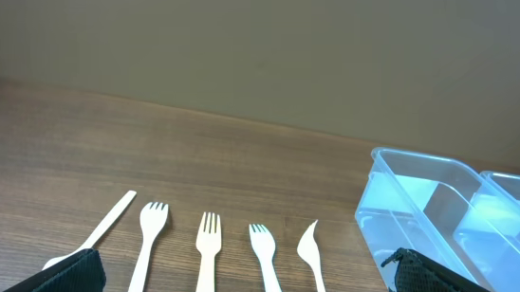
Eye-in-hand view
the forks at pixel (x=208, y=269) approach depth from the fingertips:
14.5 centimetres
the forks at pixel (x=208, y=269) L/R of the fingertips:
Left
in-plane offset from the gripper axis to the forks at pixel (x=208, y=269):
Left by 4.0 centimetres / down by 15.5 centimetres
